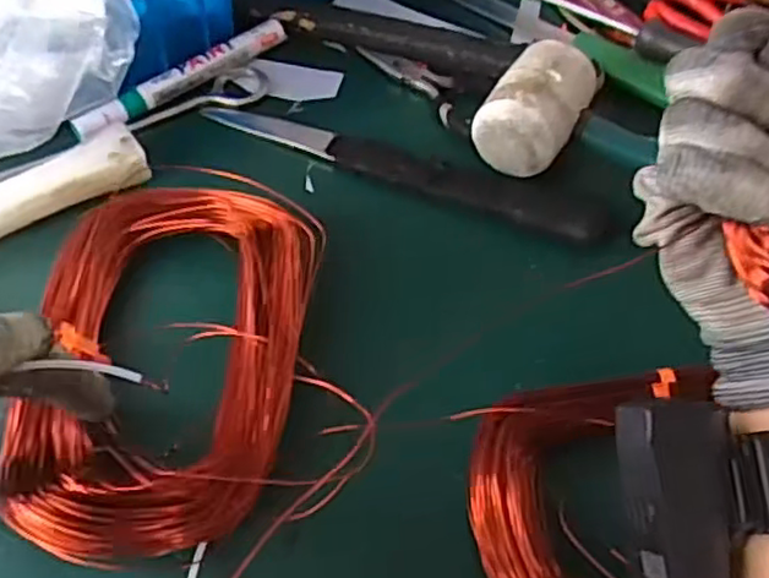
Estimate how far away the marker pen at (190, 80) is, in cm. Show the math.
Edges: (74, 133), (283, 29)
Real span across the view ≈ 14.1 cm
Apparent span = √((283 − 74)² + (133 − 29)²) = 233 px
Focal length ≈ 790 px
Distance from the camera = focal length × real span ÷ apparent span = 790 × 14.1 ÷ 233 = 47.8 cm
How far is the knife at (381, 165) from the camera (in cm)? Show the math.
Edges: (206, 108), (607, 236)
Real span across the view ≈ 23.4 cm
Apparent span = √((607 − 206)² + (236 − 108)²) = 421 px
Distance from the camera = focal length × real span ÷ apparent span = 790 × 23.4 ÷ 421 = 43.9 cm
